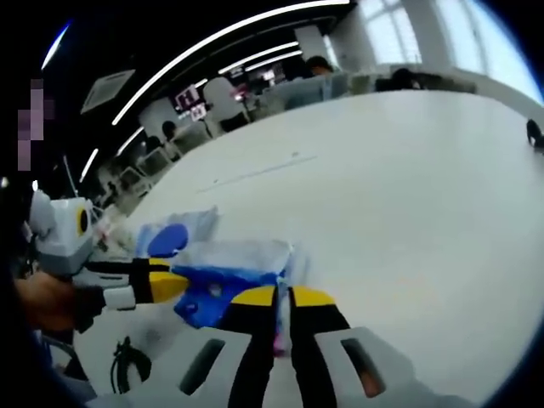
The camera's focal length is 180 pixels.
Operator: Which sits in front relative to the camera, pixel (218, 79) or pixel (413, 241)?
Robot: pixel (413, 241)
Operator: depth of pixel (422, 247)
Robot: approximately 12.9 cm
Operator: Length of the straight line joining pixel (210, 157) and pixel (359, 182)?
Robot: approximately 56.1 cm
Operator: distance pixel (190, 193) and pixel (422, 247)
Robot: approximately 48.0 cm
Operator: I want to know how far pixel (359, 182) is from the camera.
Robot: approximately 23.4 cm
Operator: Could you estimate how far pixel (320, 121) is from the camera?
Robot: approximately 50.3 cm
